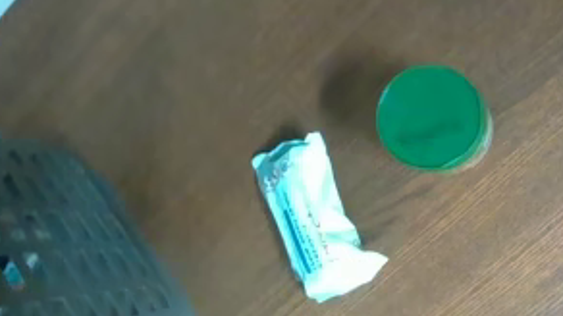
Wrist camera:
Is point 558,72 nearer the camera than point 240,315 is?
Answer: yes
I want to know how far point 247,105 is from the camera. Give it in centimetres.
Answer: 52.8 centimeters
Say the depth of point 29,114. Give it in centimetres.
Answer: 62.0 centimeters
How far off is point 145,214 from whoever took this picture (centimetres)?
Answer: 56.1 centimeters
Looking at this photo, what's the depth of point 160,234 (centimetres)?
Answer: 55.3 centimeters
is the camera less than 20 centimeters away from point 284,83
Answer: no
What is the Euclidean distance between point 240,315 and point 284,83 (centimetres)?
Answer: 19.2 centimeters
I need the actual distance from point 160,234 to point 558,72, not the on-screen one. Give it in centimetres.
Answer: 34.8 centimeters
